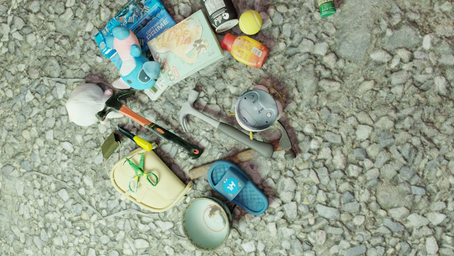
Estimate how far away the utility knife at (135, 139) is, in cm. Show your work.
Opposite edges: (117, 128), (153, 148)
True size across the view ≈ 13.1 cm
Apparent size = √((153 − 117)² + (148 − 128)²) = 41 px
Focal length ≈ 330 px
Distance = focal length × true size / apparent size = 330 × 13.1 / 41 = 105.4 cm
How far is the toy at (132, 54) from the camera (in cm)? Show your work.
Opposite edges: (123, 25), (123, 89)
True size across the view ≈ 18.7 cm
Apparent size = 89 − 25 = 64 px
Distance = focal length × true size / apparent size = 330 × 18.7 / 64 = 96.4 cm
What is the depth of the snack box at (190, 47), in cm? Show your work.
Opposite edges: (154, 59), (212, 27)
True size across the view ≈ 19.2 cm
Apparent size = √((212 − 154)² + (59 − 27)²) = 66 px
Distance = focal length × true size / apparent size = 330 × 19.2 / 66 = 96.0 cm
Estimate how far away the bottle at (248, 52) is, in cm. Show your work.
Opposite edges: (223, 39), (266, 59)
True size across the view ≈ 13.6 cm
Apparent size = √((266 − 223)² + (59 − 39)²) = 47 px
Distance = focal length × true size / apparent size = 330 × 13.6 / 47 = 95.5 cm
